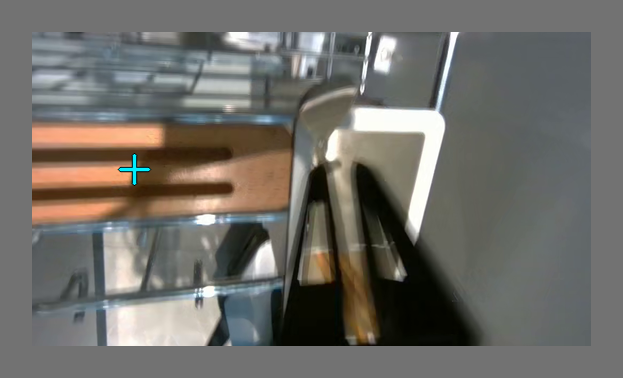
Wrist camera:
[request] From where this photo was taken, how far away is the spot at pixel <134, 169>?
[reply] approx. 15.7 cm
